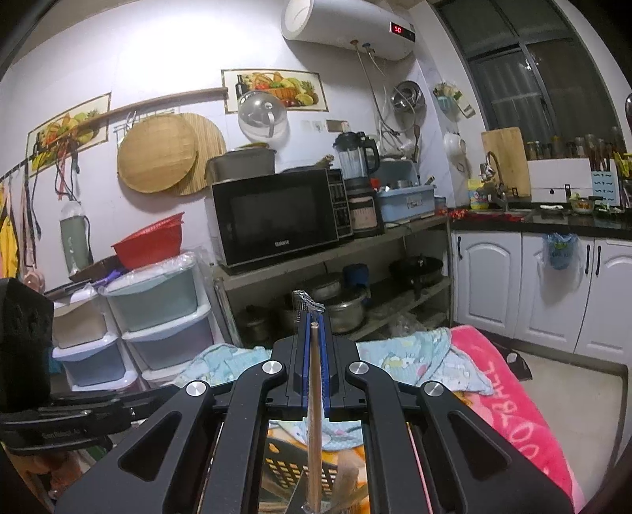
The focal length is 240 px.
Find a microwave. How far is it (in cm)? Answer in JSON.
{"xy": [262, 218], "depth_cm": 72.5}
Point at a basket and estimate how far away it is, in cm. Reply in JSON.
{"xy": [154, 243], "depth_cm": 62.2}
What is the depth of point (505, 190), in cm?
113.7
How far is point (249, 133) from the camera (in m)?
1.02
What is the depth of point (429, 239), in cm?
133.2
